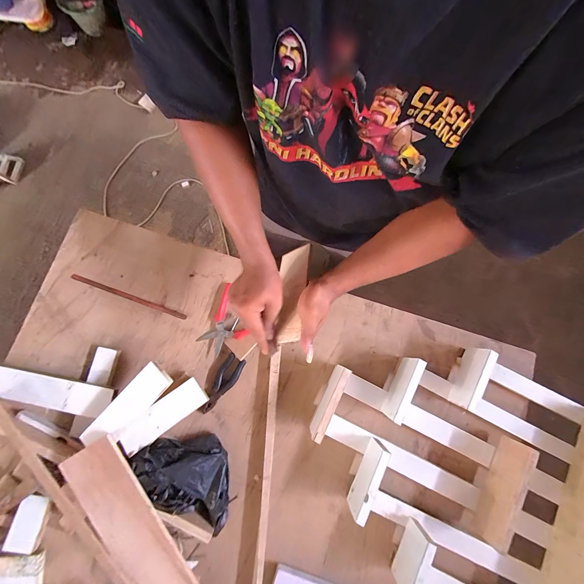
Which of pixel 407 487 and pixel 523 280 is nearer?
pixel 407 487

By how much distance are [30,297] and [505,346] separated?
1.96 m

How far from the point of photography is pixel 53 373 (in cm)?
63.5

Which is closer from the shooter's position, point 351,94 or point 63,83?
point 351,94

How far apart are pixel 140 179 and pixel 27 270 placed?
2.418 ft

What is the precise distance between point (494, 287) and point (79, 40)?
257.2cm

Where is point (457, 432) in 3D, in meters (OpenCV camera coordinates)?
(0.371, 0.315, 0.621)

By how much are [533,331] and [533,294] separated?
0.624ft

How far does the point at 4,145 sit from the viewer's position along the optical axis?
1.43 meters

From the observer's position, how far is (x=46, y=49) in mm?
1444

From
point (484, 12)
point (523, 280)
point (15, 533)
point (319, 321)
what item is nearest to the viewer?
point (484, 12)

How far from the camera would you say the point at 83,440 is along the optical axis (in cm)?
55.9

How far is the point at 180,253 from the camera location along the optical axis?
0.71m

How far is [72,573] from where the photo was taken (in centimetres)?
56.7

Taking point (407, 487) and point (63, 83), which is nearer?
point (407, 487)

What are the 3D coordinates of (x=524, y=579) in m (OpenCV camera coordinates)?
(0.491, 0.607, 0.584)

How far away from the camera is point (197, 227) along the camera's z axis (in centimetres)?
142.3

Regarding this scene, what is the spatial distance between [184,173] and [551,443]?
1.71m

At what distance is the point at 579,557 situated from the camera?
0.51 metres

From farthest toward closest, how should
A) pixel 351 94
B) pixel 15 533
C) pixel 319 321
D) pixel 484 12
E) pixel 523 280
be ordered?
pixel 523 280 → pixel 15 533 → pixel 319 321 → pixel 351 94 → pixel 484 12

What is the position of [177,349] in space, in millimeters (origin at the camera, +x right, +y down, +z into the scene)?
(-273, 136, 659)

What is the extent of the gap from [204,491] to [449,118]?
2.349 ft

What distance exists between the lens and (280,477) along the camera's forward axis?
60.9 cm
